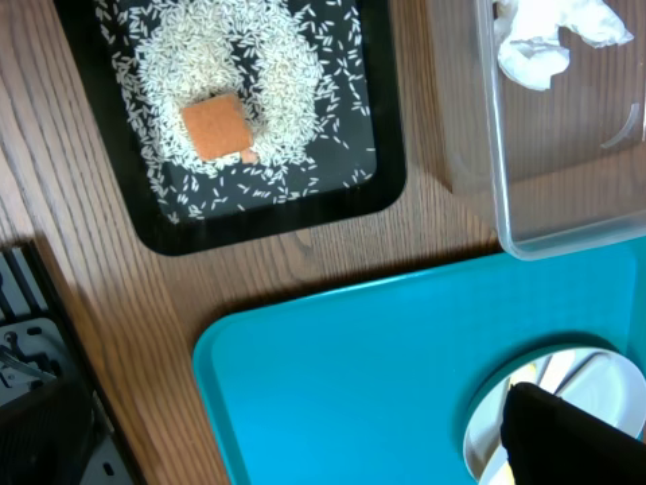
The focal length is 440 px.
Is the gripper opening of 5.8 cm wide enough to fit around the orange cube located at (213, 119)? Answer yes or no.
yes
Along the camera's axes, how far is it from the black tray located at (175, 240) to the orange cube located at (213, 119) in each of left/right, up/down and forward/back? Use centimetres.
right 3.6 cm; up 7.8 cm; back 4.4 cm
